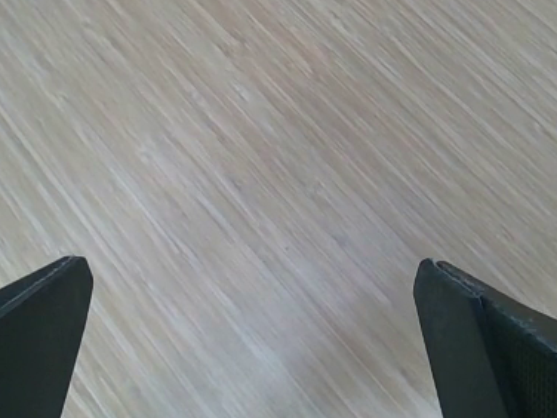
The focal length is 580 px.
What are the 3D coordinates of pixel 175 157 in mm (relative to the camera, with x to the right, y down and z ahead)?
(-66, -32, 368)

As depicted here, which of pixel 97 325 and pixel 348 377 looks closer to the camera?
pixel 348 377

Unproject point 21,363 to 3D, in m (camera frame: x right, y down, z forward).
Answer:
(-0.047, 0.029, 0.105)

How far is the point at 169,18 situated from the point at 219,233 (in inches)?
5.91

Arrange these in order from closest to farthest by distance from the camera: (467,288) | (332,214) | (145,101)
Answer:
(467,288), (332,214), (145,101)

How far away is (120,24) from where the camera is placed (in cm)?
39.2

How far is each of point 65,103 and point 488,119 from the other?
271 millimetres

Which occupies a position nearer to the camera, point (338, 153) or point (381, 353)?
point (381, 353)

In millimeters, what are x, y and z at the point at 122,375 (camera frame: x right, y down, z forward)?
(-96, 102, 352)

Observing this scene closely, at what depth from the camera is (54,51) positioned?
1.309 ft

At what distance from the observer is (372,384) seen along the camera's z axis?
1.059 ft

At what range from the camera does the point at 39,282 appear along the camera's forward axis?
119 mm

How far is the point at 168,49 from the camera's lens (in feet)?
1.251

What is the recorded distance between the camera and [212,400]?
0.338 metres

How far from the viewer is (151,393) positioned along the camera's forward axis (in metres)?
0.346

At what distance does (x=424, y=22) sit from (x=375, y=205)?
0.376 ft

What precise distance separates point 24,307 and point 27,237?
11.76 inches

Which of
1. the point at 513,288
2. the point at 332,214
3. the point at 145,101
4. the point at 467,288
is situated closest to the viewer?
the point at 467,288

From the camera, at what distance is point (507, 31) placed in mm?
339

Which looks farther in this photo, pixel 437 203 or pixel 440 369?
pixel 437 203

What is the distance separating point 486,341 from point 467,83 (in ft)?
0.850

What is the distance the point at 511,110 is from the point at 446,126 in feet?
0.121

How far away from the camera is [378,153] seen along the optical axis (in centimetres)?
34.3
